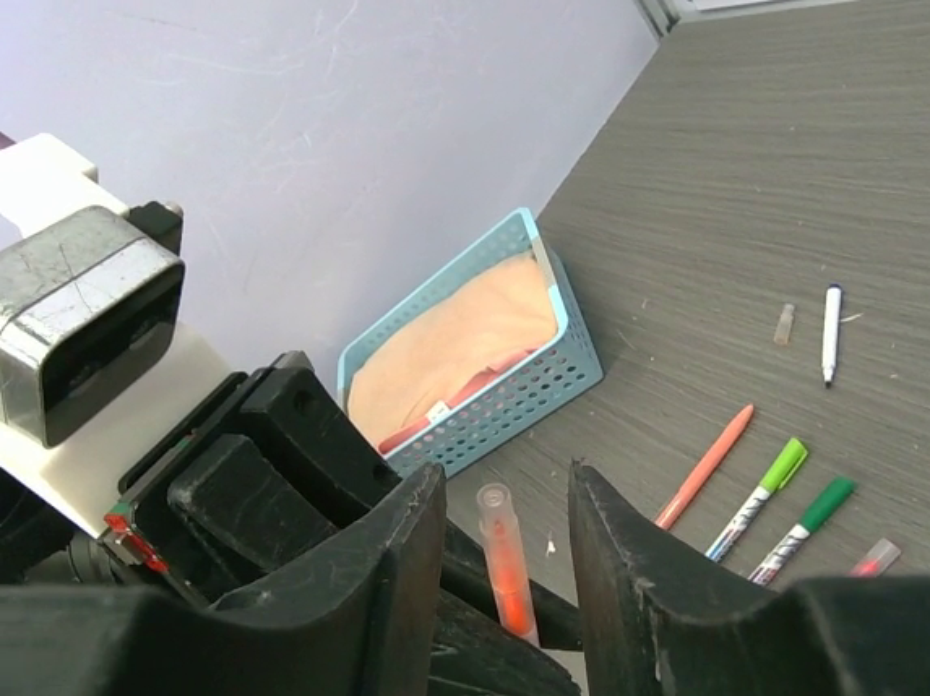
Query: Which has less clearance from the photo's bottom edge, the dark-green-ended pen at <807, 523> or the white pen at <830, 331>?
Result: the dark-green-ended pen
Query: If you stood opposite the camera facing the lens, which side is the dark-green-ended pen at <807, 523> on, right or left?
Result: left
